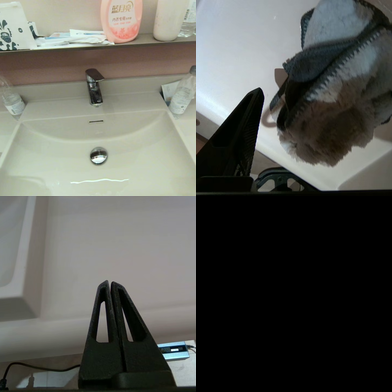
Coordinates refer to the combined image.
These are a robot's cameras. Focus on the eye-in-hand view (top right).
How far is the counter at 219,54 located from the spot at 197,71? Use a full sentence. In the real scene, the counter at 219,54 and the spot at 197,71 are separated by 1.1 inches, point to point.
How far does the camera sit from the spot at 206,84? Use a full sentence. The spot at 206,84 has a depth from the camera of 6.8 inches.
Along the viewing direction, how far away is the counter at 219,54? Tell me briefly. The counter at 219,54 is at a depth of 6.3 inches.
